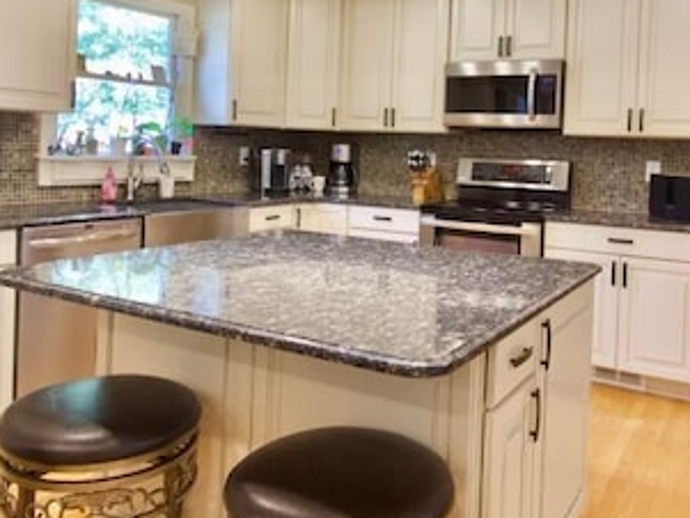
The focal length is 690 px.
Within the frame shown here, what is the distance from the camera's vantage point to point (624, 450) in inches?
116

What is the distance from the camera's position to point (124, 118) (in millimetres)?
3858

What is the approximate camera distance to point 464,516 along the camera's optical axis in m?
1.49

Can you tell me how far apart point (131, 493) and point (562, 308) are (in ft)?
3.77

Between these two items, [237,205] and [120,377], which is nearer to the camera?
[120,377]

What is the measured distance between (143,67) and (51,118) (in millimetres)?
681

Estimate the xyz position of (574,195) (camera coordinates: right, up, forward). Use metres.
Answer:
(1.40, 0.39, 4.09)

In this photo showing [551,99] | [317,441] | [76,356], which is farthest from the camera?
[551,99]

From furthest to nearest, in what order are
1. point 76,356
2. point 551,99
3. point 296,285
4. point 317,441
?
point 551,99, point 76,356, point 296,285, point 317,441

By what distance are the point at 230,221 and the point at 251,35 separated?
1227 millimetres

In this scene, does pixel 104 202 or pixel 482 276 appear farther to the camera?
pixel 104 202

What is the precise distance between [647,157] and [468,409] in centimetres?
300

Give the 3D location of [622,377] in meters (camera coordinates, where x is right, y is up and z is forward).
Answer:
(1.49, -0.62, 3.69)

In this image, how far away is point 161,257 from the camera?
2071 millimetres

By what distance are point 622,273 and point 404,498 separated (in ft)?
8.44

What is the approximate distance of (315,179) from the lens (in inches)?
194

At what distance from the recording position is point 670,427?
3180 millimetres

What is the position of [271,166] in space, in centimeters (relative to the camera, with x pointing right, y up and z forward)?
(-49, 64, 465)

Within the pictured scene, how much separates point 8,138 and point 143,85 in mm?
865

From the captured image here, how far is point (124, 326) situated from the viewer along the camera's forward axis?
197cm

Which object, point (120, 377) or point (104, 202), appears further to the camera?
point (104, 202)

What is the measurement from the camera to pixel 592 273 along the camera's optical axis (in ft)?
6.58

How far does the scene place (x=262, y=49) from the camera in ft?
14.1
